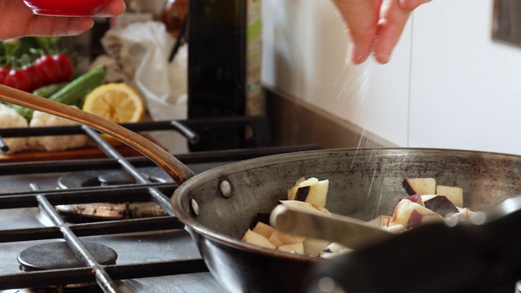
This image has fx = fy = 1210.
**Question:** Judging by the image, how wide do you think the cauliflower floret near <54, 139> is?
[A] 0.1 ft
[B] 0.2 ft
**Answer:** B

**Question:** Along its longest axis, how long is the lemon half near <116, 103>?
[A] 0.5 ft
[B] 1.1 ft
[C] 0.2 ft
**Answer:** C

**Question:** Length of the eggplant with purple skin near <309, 191> (longest side)?
[A] 0.1 ft
[B] 0.2 ft
**Answer:** A

**Question:** So which is further, the eggplant with purple skin near <309, 191> or the white plastic bag near <150, 72>?
[A] the eggplant with purple skin
[B] the white plastic bag
**Answer:** B

